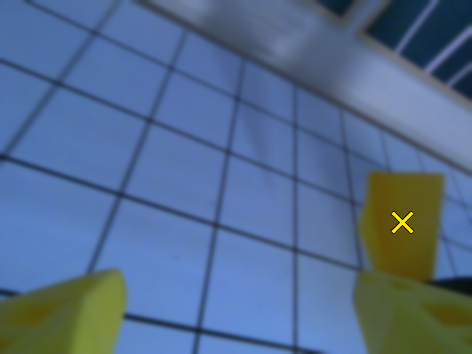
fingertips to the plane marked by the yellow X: 8.5in
